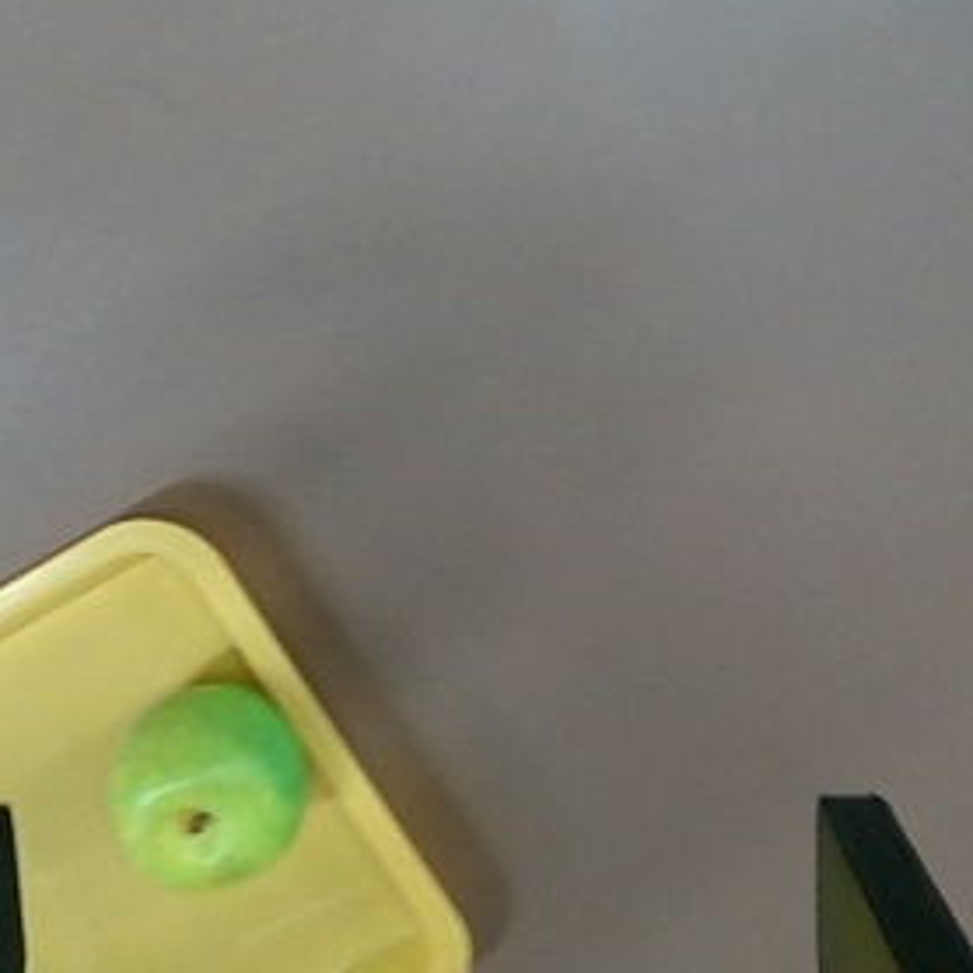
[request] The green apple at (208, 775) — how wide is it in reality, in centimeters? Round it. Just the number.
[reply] 8
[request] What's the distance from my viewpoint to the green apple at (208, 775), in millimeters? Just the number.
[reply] 554
